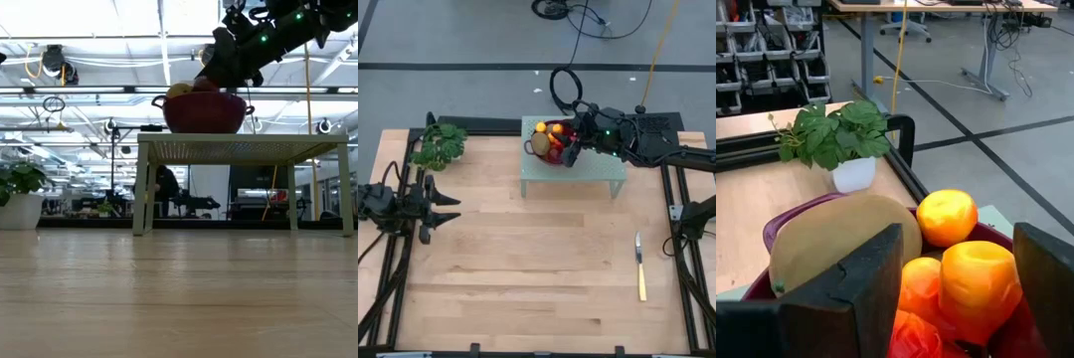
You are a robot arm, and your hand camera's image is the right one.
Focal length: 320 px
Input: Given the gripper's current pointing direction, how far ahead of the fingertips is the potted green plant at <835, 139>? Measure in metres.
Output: 0.327 m more.
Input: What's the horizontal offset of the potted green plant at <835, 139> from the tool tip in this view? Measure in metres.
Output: 0.133 m to the left, approximately.
